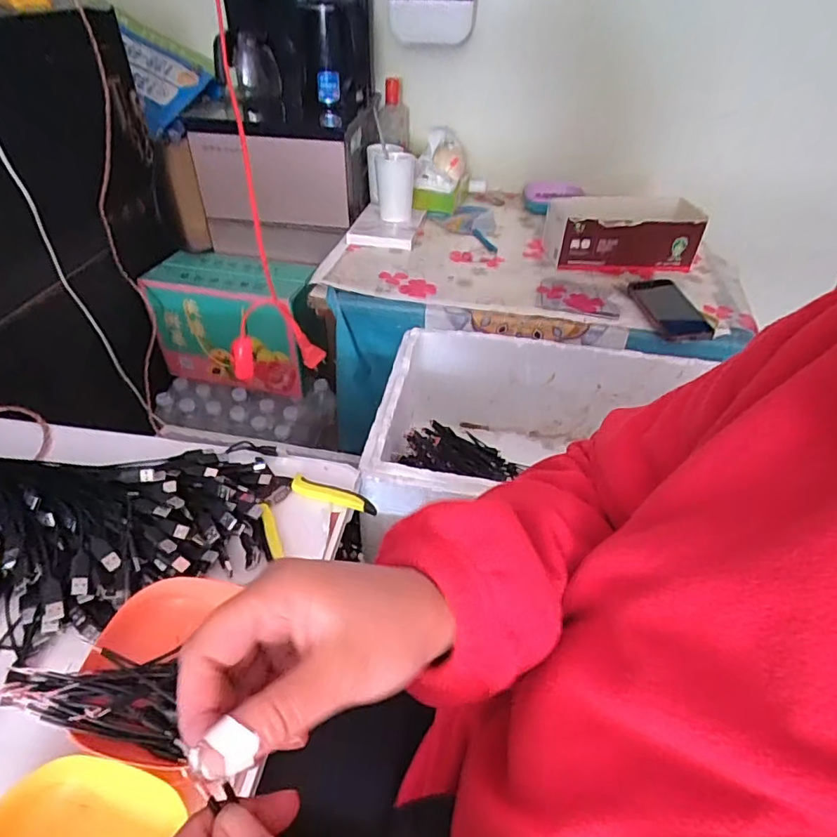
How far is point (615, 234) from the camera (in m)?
0.938
